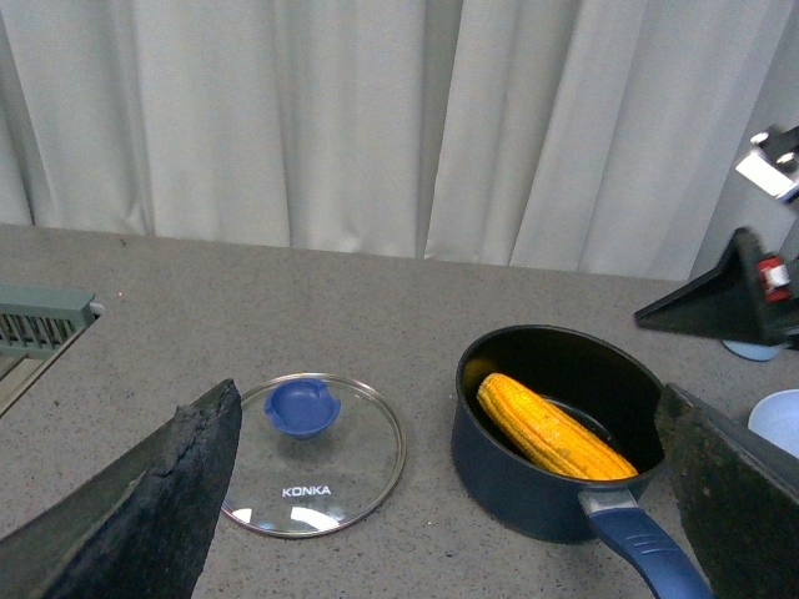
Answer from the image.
- the corn from gripper fingertips: 12.3 inches
- remaining TCP advance to the pot at pixel (606,389): 10.5 inches
- the pot at pixel (606,389) left-right relation to gripper: Right
